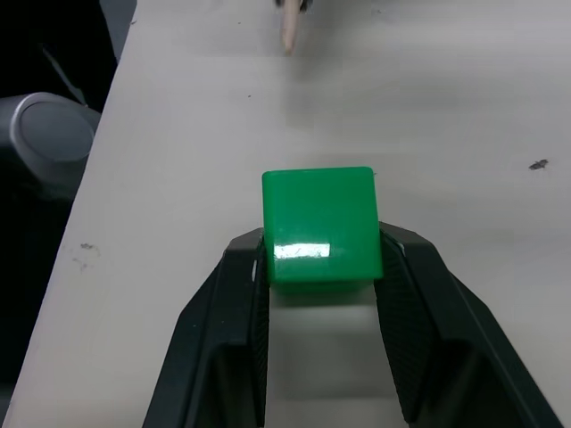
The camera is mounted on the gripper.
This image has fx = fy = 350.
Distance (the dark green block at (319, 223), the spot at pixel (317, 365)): 37 mm
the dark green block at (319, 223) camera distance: 84 mm
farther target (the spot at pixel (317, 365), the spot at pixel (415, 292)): The spot at pixel (317, 365)
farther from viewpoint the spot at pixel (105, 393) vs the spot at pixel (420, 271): The spot at pixel (105, 393)
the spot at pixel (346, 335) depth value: 94 mm
